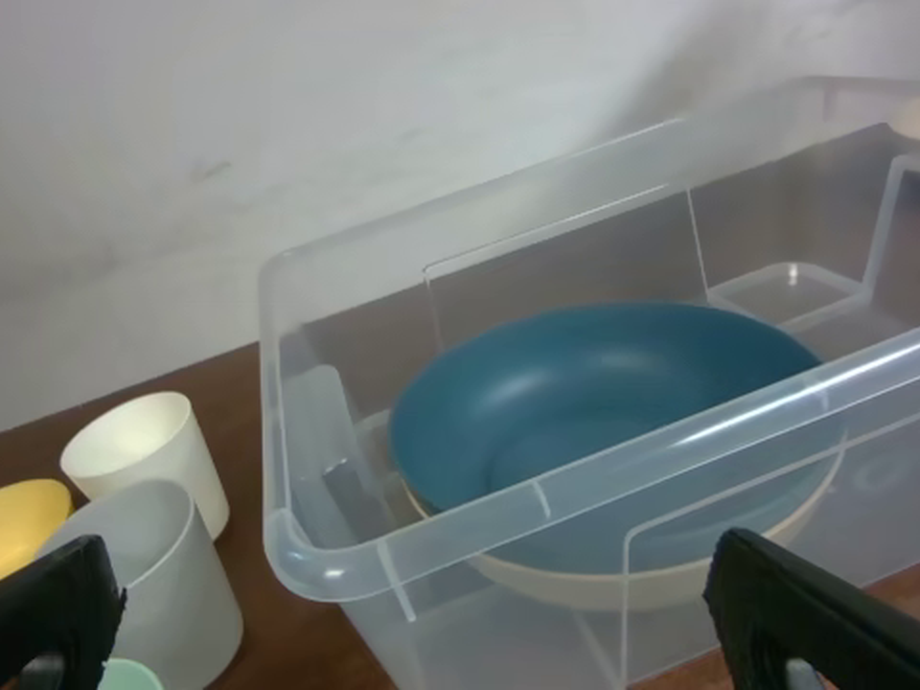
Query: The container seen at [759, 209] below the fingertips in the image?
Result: No
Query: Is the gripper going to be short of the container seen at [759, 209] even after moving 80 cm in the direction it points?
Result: No
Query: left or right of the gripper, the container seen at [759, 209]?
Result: Right
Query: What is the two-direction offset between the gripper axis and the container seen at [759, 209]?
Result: 24.3 cm to the right and 3.5 cm down
